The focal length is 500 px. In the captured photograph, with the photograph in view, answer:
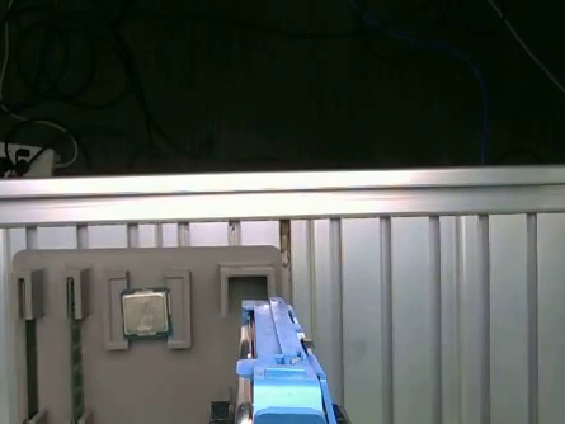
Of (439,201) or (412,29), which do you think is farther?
(412,29)

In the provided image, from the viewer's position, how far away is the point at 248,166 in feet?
4.046

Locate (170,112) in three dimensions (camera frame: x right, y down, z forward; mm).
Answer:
(-273, -242, 1215)

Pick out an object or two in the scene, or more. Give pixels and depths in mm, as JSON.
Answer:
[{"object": "processor chip", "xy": [146, 315], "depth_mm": 366}, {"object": "disk", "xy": [278, 405], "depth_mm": 118}]

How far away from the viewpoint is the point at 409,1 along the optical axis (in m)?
1.272

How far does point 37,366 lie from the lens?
36.5 cm

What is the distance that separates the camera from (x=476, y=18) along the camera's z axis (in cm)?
128.9

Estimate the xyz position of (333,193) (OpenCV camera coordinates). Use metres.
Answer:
(0.040, -0.014, 0.402)

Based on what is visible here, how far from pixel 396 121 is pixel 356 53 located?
0.193 m

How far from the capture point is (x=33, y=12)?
3.890ft

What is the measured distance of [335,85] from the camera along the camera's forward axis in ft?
4.119

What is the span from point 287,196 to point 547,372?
10.14 inches

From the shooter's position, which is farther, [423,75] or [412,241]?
[423,75]

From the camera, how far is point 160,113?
121.3 cm

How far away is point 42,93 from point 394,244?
3.535 ft

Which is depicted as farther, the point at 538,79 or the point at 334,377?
the point at 538,79

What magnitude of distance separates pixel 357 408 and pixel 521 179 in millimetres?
225

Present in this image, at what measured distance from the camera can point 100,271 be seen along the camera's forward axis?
371 mm
